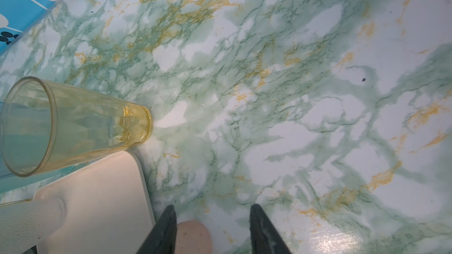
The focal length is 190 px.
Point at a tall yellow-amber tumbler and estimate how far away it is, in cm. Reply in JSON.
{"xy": [64, 125], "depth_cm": 16.0}
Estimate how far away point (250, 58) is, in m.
0.239
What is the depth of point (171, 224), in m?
0.085
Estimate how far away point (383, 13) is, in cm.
19.3
